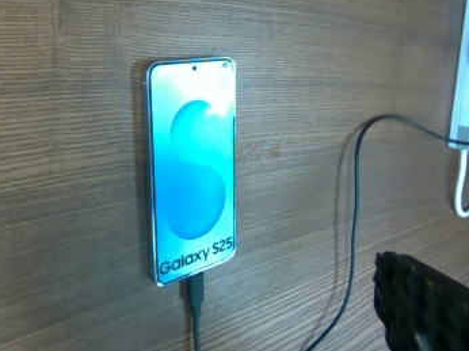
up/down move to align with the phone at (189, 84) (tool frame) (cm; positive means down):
3.1
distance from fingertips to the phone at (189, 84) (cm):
18.9
